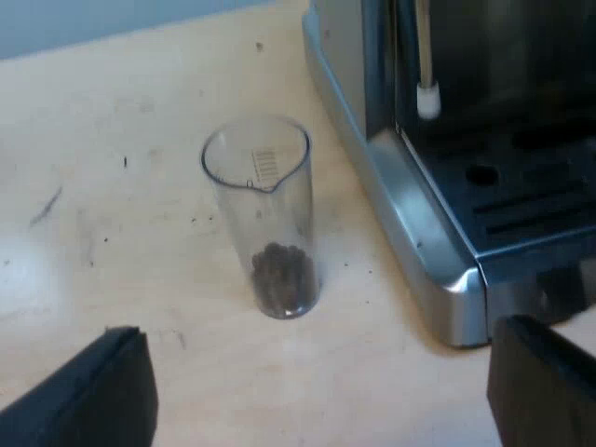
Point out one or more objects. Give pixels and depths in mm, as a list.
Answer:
- brushed-steel espresso machine (410,223): 305 mm
- pale wooden tabletop (102,206): 414 mm

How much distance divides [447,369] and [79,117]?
373mm

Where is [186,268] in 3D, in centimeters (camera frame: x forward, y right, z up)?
(36.8, -7.7, -2.0)

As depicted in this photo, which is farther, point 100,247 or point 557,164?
point 100,247

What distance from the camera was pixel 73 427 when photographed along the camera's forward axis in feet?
0.274

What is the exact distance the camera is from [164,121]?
475mm

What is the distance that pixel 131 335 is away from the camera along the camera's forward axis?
10.9 centimetres

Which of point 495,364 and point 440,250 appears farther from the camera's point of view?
point 440,250

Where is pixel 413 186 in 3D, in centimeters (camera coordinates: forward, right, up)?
(32.1, 6.1, 2.9)

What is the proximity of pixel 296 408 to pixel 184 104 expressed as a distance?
0.972 feet

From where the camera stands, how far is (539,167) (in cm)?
31.8

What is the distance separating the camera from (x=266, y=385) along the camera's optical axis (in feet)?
1.008

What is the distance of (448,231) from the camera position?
11.58 inches

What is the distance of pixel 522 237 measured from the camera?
0.286 meters

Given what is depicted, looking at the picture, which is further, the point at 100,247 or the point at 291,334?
the point at 100,247

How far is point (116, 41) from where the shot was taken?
570 millimetres

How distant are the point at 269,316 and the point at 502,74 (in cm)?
20.2

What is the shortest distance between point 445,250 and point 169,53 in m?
0.374
